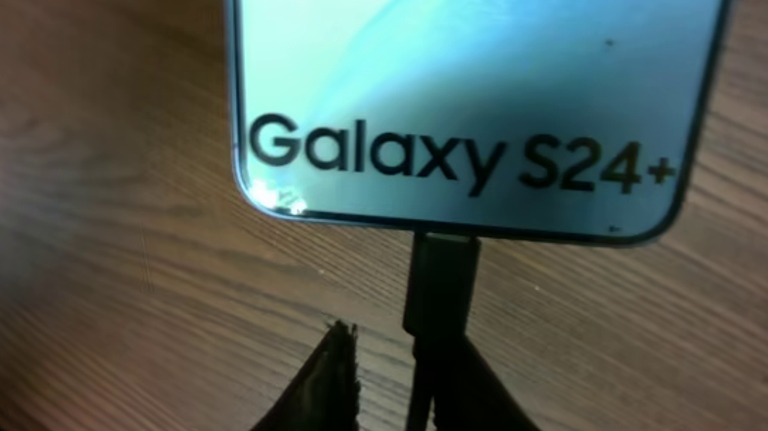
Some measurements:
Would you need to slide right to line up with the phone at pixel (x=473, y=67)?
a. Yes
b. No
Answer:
a
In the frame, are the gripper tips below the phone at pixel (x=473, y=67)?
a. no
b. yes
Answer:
b
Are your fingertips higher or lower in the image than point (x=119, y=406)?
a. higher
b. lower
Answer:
a
